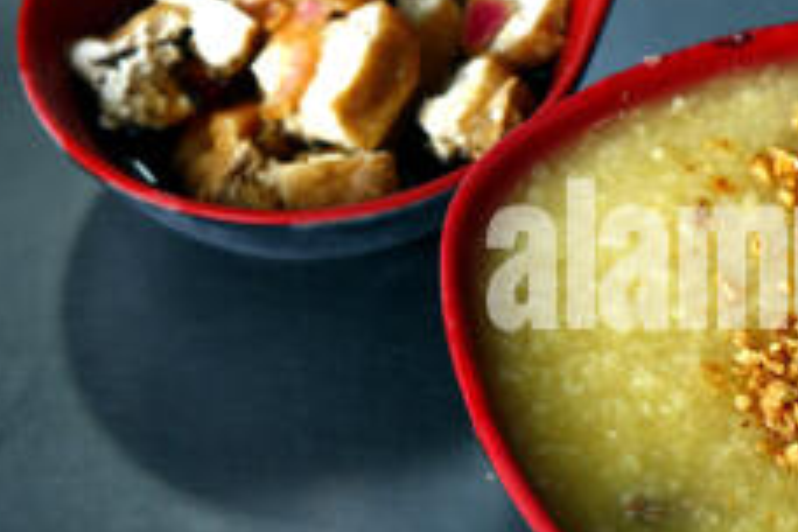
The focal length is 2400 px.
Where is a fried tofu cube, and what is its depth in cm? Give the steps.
Position in the image: (358, 78)
Opposite edges: (327, 141), (393, 8)
Size in the image = √((393 − 327)² + (141 − 8)²) = 148 px
True size ≈ 2.7 cm
Distance = focal length × true size ÷ size in the image = 2400 × 2.7 ÷ 148 = 43.8 cm
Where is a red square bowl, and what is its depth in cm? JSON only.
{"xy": [785, 50], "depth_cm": 44.1}
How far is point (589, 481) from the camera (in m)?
0.398
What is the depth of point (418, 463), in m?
0.457
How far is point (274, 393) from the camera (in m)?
0.464
